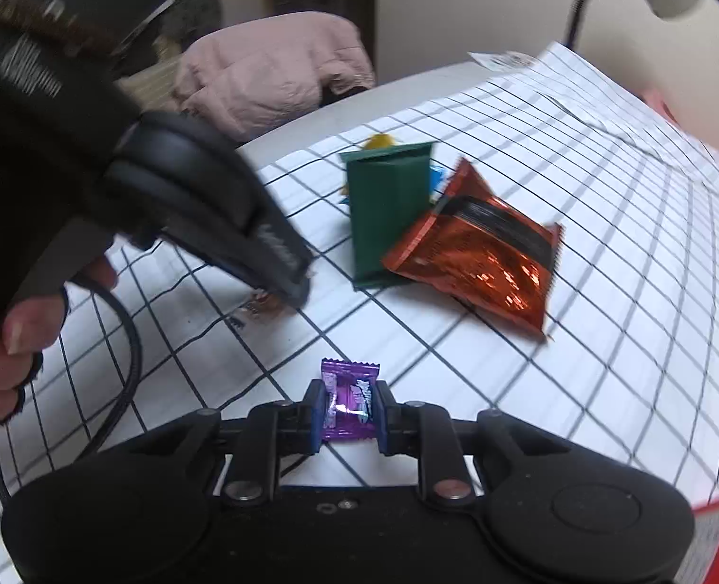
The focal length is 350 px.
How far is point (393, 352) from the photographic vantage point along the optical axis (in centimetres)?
19.5

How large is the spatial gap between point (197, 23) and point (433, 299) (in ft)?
6.146

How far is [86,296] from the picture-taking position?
0.215m

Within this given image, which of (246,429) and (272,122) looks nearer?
(246,429)

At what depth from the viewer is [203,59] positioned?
2.374 ft

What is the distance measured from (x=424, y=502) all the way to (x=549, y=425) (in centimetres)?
15.2

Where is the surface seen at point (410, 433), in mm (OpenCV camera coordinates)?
(14, 39, 92)

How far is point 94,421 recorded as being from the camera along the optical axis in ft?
0.523

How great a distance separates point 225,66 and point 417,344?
90.7 centimetres

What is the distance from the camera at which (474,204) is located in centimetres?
19.0

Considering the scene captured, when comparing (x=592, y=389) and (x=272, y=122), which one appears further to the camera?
(x=272, y=122)

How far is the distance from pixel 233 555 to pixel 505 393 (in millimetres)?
173

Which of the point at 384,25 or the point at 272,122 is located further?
the point at 384,25

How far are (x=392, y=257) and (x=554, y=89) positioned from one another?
0.565m

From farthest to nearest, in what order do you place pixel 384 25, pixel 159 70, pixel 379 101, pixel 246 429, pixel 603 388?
pixel 159 70
pixel 384 25
pixel 379 101
pixel 603 388
pixel 246 429

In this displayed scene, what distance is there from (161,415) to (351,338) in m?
0.118

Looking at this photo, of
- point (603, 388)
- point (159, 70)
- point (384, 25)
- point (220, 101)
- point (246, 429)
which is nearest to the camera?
point (246, 429)

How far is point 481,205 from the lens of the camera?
0.615 ft

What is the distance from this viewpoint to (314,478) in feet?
0.499

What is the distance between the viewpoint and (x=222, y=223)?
0.273ft

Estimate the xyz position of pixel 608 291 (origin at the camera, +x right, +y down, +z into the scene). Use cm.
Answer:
(19.2, -0.2, 22.4)

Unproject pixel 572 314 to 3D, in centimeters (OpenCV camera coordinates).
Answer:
(14.7, 1.4, 21.2)

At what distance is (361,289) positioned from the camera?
0.221m
